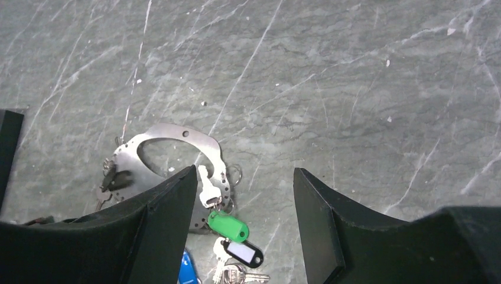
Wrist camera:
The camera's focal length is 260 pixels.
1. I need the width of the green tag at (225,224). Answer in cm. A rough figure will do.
Approximately 2 cm.
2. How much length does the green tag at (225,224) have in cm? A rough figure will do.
5 cm end to end.
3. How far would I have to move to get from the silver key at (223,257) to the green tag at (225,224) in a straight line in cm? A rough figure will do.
I'd say 4 cm.
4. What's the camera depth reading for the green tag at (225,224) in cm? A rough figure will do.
Around 28 cm.
